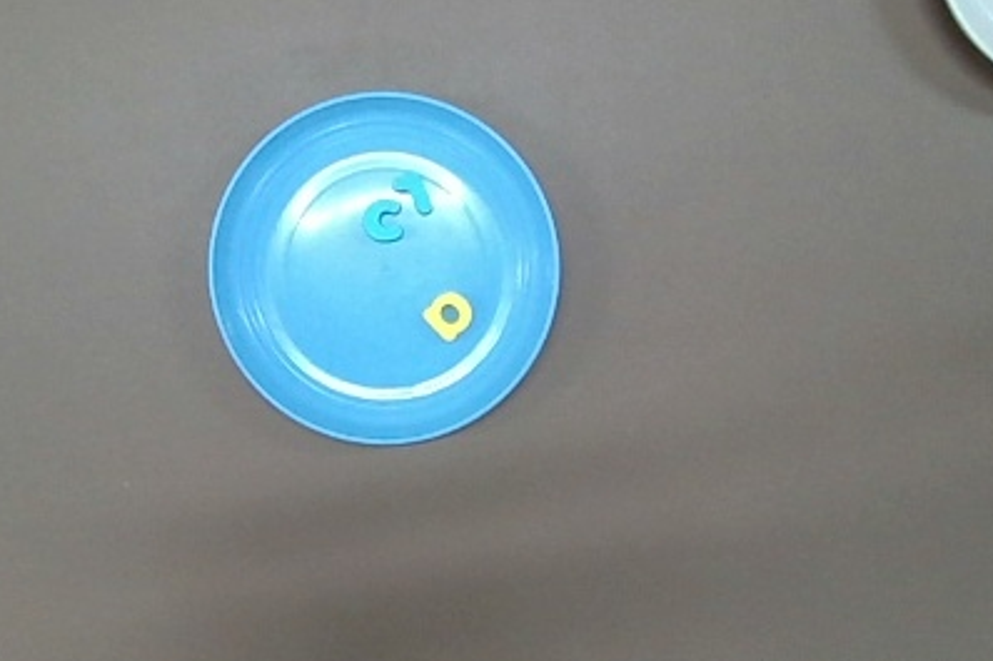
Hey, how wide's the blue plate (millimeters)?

197

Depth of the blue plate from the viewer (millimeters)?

560

